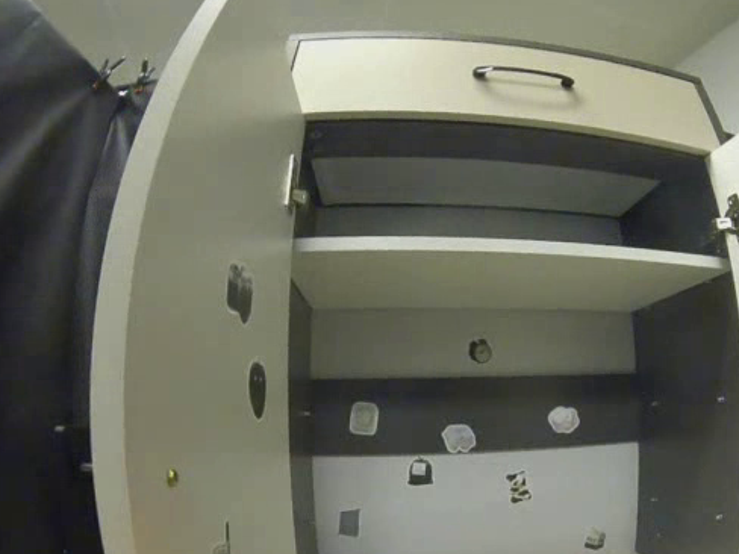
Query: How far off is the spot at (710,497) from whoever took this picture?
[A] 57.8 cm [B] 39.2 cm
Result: B
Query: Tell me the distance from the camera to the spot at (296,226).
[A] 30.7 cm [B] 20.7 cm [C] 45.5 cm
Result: C
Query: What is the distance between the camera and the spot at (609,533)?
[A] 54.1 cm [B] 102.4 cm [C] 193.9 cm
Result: A
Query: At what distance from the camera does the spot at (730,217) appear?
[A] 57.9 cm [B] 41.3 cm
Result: B
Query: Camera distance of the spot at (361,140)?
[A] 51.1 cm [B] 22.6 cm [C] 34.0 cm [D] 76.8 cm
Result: A
